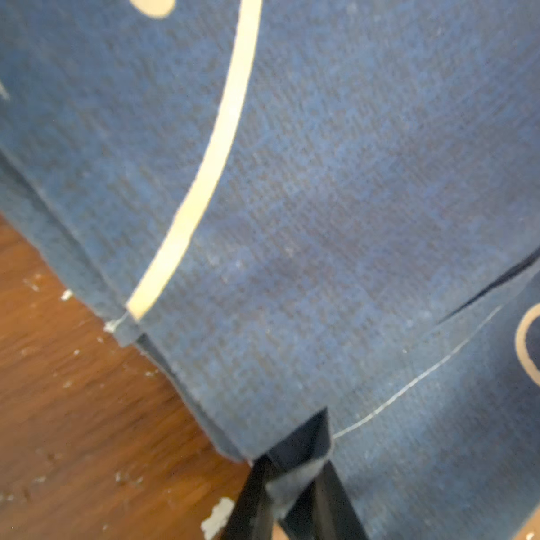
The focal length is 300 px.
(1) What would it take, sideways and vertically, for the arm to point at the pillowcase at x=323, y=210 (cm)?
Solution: 1 cm to the right; 7 cm up
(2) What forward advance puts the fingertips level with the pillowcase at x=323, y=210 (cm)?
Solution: 2 cm
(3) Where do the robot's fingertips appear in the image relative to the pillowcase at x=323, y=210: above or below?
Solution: below
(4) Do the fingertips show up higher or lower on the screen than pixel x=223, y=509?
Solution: higher
